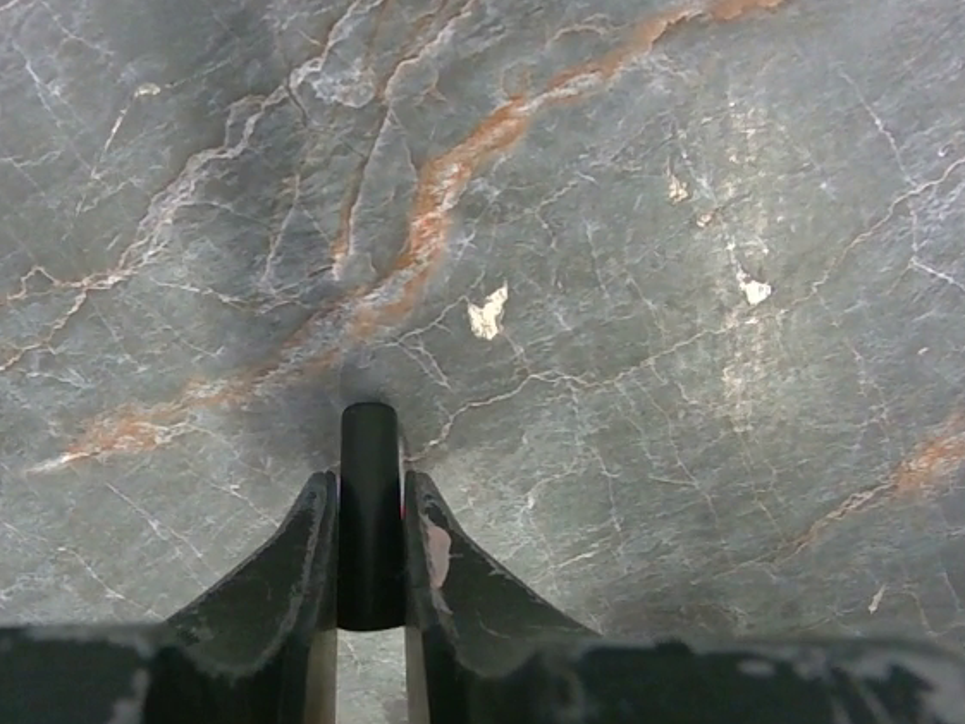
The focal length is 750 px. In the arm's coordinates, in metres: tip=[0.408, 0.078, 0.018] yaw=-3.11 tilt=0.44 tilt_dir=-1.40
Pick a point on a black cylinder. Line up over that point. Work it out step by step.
Black cylinder: at (370, 434)
Where the gripper would land: (373, 490)
Offset right in the image ≈ -0.001 m
Offset up in the image ≈ 0.014 m
Image right, in the arm's axes = (cos(yaw), sin(yaw)) = (cos(-3.11), sin(-3.11)) = (-1.000, -0.032)
Image up, in the arm's axes = (-sin(yaw), cos(yaw)) = (0.032, -1.000)
Move = offset right × image right + offset up × image up = -0.001 × (-1.000, -0.032) + 0.014 × (0.032, -1.000) = (0.001, -0.014) m
Target = tip + move = (0.408, 0.078) + (0.001, -0.014) = (0.409, 0.064) m
Length of the move = √(0.001² + (-0.014)²) = 0.014 m
Lined up to begin with (within 0.02 m)? 0.014 < 0.02, so yes
